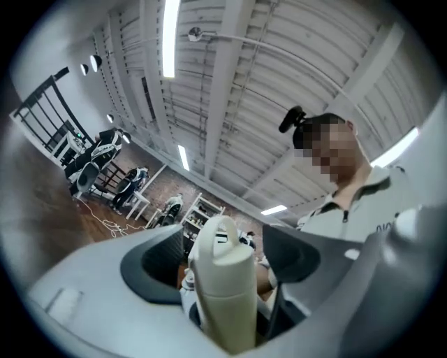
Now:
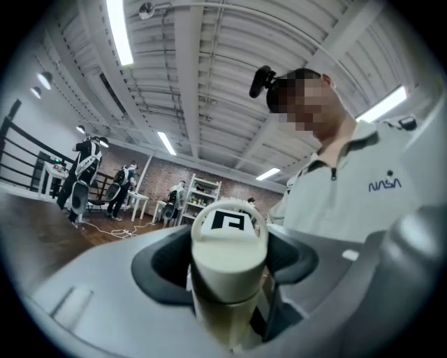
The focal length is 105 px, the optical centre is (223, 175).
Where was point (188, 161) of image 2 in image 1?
[198, 180]
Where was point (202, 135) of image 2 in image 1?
[218, 159]
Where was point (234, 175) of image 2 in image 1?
[239, 203]
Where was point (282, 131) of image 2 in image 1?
[295, 169]
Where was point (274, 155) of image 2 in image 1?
[283, 192]
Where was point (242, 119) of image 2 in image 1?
[259, 152]
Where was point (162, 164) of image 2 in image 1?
[173, 175]
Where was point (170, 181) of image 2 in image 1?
[175, 193]
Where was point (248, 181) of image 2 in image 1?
[253, 213]
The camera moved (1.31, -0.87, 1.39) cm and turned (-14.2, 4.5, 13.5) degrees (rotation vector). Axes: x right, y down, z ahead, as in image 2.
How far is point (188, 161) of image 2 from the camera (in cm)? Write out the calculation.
Same point in image 1: (198, 180)
Lens distortion: small
Corrected for the turn = (198, 180) rotated by (14.2, -4.5, -13.5) degrees = (188, 161)
Parallax in x = 188 - 188 = 0 px, too small to triangulate
Depth ≈ 418.7 cm
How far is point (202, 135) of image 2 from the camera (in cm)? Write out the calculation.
Same point in image 1: (218, 159)
Lens distortion: small
Corrected for the turn = (218, 159) rotated by (14.2, -4.5, -13.5) degrees = (202, 134)
Parallax in y = 134 - 135 = -1 px, too small to triangulate
Depth ≈ 300.9 cm
